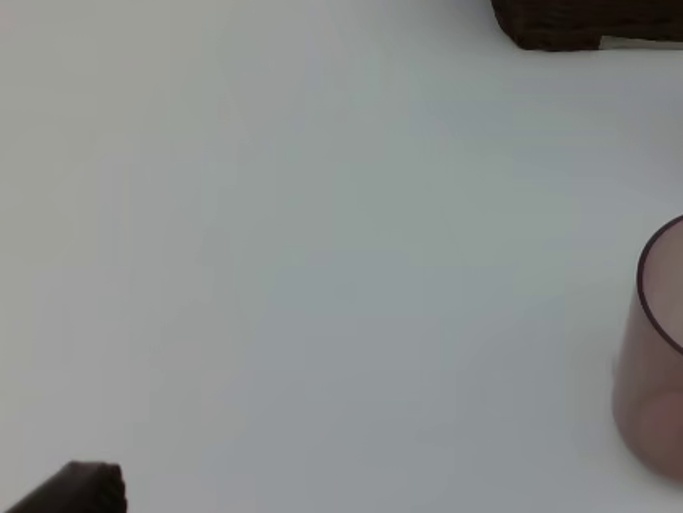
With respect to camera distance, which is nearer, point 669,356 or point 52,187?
point 669,356

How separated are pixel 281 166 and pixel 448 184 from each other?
8.6 centimetres

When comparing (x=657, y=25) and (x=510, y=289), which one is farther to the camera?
(x=657, y=25)

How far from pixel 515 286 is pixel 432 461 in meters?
0.09

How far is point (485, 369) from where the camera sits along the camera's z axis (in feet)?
1.37

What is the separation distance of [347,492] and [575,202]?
18.2 cm

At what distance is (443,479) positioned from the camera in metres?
0.39

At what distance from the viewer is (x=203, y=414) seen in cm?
41.6

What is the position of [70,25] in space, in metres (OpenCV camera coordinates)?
(-0.157, -0.135, 0.587)

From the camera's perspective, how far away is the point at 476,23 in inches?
22.09

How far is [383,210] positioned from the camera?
47.8 cm

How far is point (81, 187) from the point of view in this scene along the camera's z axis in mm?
504

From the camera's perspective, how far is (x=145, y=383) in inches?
16.85

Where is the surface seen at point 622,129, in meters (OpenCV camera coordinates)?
(0.144, -0.066, 0.500)

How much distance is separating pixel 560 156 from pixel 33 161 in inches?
10.58

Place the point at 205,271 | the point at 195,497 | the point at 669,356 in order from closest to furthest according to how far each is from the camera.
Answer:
1. the point at 669,356
2. the point at 195,497
3. the point at 205,271

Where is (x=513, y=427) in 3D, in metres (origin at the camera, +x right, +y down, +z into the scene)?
(0.070, 0.069, 0.399)

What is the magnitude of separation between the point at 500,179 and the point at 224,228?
5.40 inches

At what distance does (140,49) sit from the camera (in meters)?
0.57

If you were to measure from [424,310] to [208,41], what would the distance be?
22.7 centimetres

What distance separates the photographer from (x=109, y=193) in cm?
49.9

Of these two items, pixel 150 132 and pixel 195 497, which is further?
pixel 150 132

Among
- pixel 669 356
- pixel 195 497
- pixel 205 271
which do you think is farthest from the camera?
pixel 205 271
